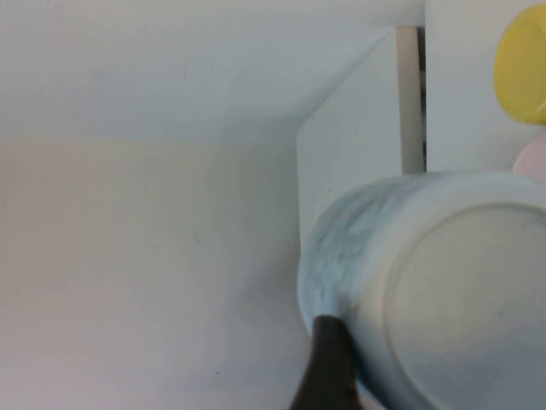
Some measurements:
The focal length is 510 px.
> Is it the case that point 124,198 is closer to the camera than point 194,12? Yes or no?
no
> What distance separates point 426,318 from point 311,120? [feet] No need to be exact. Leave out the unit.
4
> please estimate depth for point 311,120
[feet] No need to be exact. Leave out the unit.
4
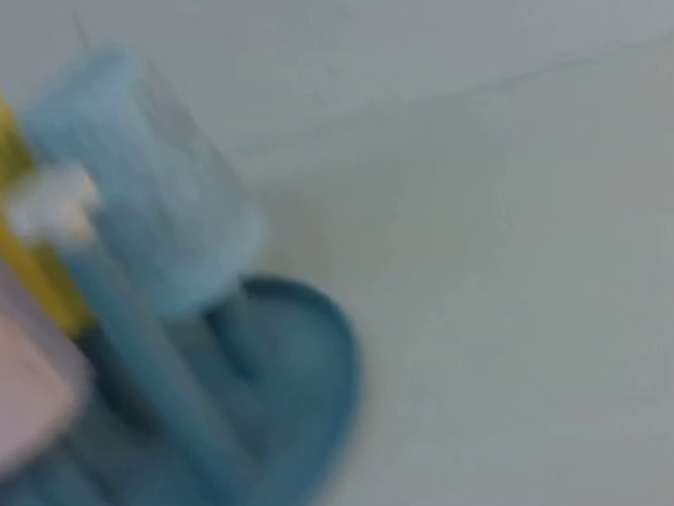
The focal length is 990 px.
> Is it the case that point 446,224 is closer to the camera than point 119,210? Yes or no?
no
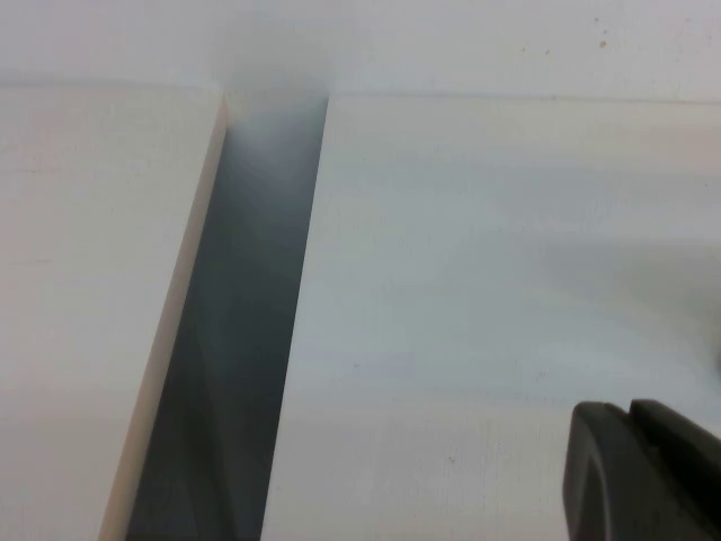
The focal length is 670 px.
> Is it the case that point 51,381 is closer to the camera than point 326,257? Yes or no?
yes
